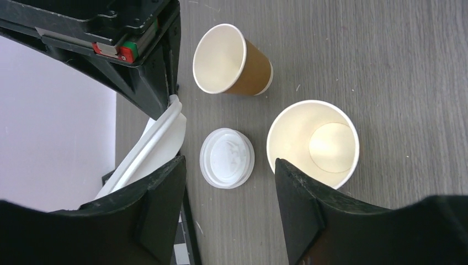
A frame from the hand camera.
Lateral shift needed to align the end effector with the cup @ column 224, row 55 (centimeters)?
left: 1.1 cm
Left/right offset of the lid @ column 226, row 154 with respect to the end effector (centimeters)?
left: 0.9 cm
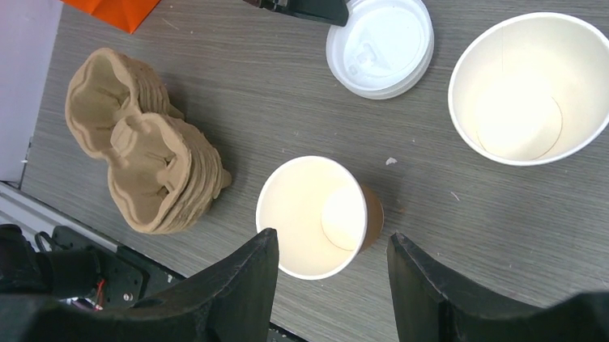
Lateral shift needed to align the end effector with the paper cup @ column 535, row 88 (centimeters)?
right: 15.6 cm
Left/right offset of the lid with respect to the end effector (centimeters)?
right: 4.0 cm
